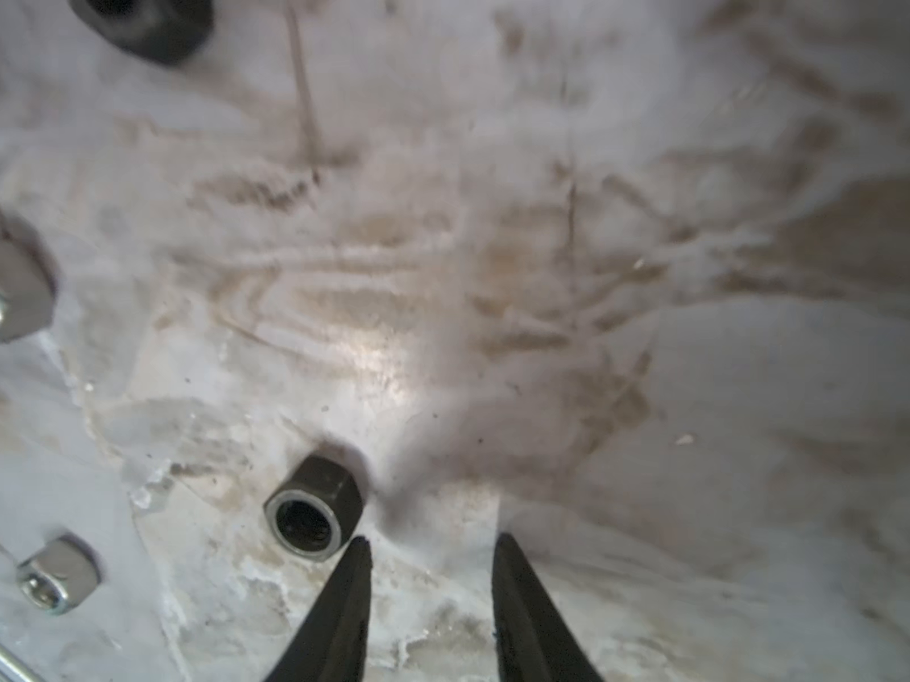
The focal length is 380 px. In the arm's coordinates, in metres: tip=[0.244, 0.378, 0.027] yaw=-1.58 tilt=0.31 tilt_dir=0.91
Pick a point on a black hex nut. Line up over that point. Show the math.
Black hex nut: at (315, 512)
Going straight down, the gripper lands at: (435, 535)
Offset right in the picture ≈ -0.028 m
Offset up in the picture ≈ 0.009 m
Picture right, in the arm's axes = (cos(yaw), sin(yaw)) = (cos(-1.58), sin(-1.58)) = (-0.009, -1.000)
Picture up, in the arm's axes = (-sin(yaw), cos(yaw)) = (1.000, -0.009)
Move = offset right · picture right + offset up · picture up = -0.028 · (-0.009, -1.000) + 0.009 · (1.000, -0.009) = (0.009, 0.028) m
Goal = tip + move = (0.244, 0.378) + (0.009, 0.028) = (0.253, 0.406) m
Distance to move = √(0.009² + 0.028²) = 0.029 m
Lined up before moving (within 0.02 m)? 0.029 ≥ 0.02, so no
